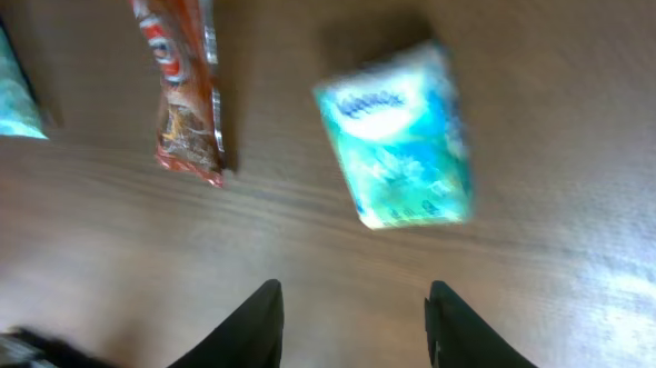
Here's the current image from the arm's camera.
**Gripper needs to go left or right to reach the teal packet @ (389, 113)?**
Right.

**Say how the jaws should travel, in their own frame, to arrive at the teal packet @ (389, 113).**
Right: 15 mm; up: 29 mm; forward: 72 mm.

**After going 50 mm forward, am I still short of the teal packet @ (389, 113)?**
Yes.

